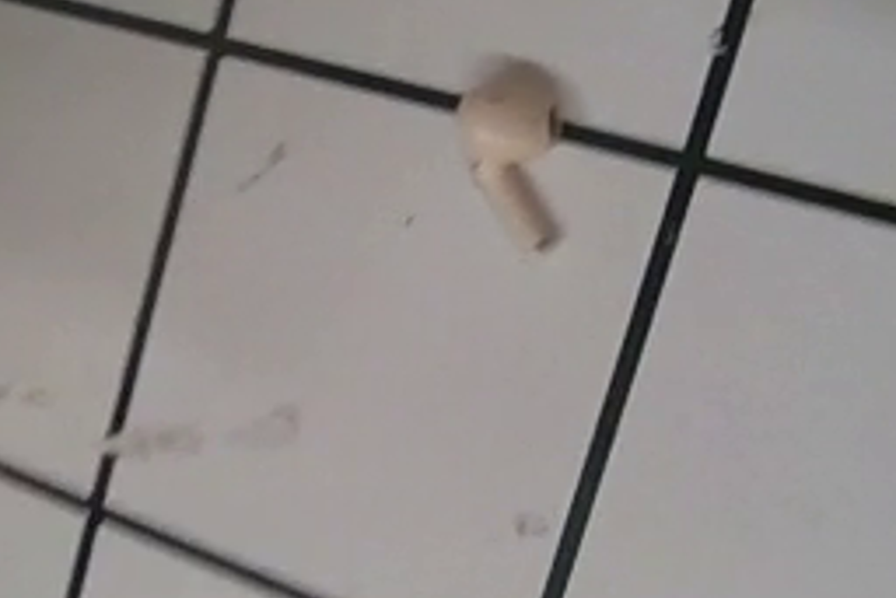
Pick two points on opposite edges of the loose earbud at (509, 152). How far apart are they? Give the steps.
Actual size ≈ 3.2 cm
Endpoints: (507, 228), (512, 56)
Size in pixels = √((512 - 507)² + (228 - 56)²) = 172 px
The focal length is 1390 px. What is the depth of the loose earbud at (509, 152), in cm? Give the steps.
Depth = focal length × actual size / size in pixels = 1390 × 3.2 / 172 = 25.9 cm
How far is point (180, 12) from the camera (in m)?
0.282
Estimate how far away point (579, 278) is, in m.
0.250
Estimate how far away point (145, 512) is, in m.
0.291
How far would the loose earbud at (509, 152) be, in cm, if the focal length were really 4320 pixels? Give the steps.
Depth = focal length × actual size / size in pixels = 4320 × 3.2 / 172 = 80.4 cm
